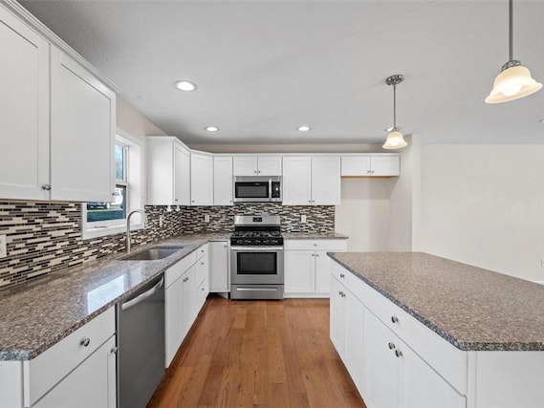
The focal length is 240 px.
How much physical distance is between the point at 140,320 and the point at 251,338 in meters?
1.31

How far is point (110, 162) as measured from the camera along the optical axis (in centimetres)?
154

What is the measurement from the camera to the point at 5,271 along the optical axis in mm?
1176

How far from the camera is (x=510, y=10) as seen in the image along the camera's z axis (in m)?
1.17

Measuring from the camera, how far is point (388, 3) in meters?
1.23

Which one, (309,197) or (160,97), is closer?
(160,97)

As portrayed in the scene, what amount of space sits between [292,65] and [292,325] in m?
2.53

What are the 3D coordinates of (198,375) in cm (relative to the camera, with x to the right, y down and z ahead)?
(-58, 135, 184)

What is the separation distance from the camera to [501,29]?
1475 millimetres

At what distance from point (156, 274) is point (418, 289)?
1.54m

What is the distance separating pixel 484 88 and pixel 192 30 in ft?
8.16

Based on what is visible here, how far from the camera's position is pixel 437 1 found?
1.25 m

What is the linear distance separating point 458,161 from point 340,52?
380 cm

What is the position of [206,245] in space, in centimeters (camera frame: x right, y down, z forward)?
(-91, 57, 324)

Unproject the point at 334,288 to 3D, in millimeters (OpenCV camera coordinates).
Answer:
(537, 738, 2113)

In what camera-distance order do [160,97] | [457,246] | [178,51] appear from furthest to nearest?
[457,246], [160,97], [178,51]

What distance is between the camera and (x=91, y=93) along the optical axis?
1352 millimetres

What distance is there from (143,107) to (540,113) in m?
4.44

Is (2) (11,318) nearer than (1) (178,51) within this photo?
Yes

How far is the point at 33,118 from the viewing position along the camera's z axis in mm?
988

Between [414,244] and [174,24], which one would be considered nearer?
[174,24]

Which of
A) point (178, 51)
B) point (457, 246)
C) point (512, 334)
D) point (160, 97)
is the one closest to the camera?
point (512, 334)

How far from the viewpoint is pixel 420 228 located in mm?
3615
